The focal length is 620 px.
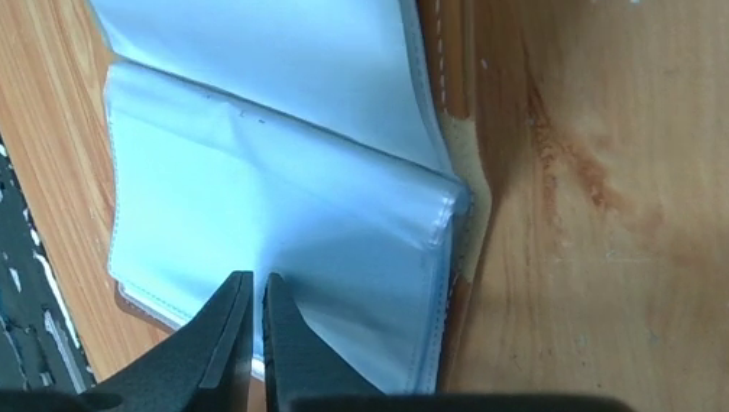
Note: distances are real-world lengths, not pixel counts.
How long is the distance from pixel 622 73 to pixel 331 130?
0.170ft

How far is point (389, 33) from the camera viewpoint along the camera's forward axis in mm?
106

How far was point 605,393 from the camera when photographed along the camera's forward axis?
0.391 ft

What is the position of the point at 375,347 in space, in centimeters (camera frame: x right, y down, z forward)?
(0.2, 3.0, 13.3)

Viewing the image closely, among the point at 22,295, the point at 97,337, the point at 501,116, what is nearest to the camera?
the point at 501,116

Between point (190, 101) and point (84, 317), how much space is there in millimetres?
135

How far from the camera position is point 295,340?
9.9cm

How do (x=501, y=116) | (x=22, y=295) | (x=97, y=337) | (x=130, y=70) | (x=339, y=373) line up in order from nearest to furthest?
(x=339, y=373) → (x=501, y=116) → (x=130, y=70) → (x=97, y=337) → (x=22, y=295)

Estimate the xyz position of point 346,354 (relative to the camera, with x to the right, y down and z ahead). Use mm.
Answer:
(-4, 33, 138)

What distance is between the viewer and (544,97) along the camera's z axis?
0.105 metres

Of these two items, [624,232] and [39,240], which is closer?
[624,232]

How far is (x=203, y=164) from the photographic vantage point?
143 millimetres

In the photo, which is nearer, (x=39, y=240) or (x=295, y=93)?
(x=295, y=93)

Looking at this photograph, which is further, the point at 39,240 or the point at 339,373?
the point at 39,240

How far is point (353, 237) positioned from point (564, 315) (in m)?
0.041

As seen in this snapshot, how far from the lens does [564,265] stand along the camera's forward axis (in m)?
0.114

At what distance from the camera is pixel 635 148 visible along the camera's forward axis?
0.329 feet

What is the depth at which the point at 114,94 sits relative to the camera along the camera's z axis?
0.152 meters

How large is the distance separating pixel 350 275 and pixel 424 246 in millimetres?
20

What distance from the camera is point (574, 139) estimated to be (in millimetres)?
105

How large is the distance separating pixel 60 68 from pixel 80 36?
0.018 meters

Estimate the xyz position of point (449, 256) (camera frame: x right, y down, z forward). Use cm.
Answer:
(1.5, 0.9, 11.7)

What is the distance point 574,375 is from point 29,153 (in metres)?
0.189
